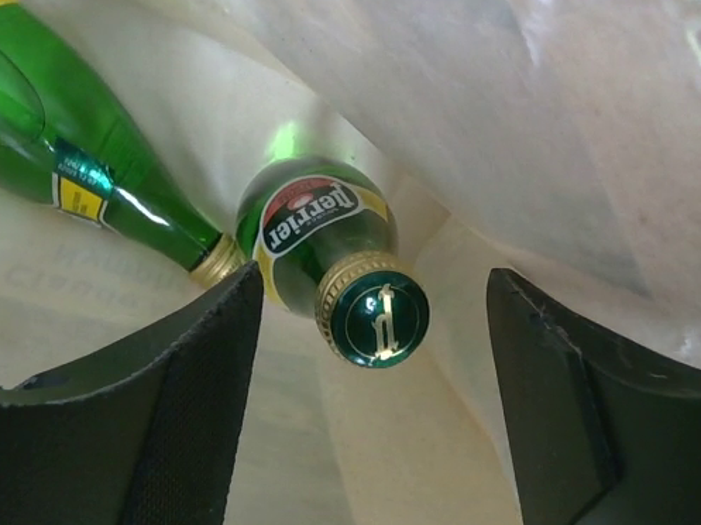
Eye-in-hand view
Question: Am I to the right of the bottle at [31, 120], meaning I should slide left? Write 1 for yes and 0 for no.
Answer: 1

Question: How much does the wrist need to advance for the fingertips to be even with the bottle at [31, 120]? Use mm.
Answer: That'd be 85 mm.

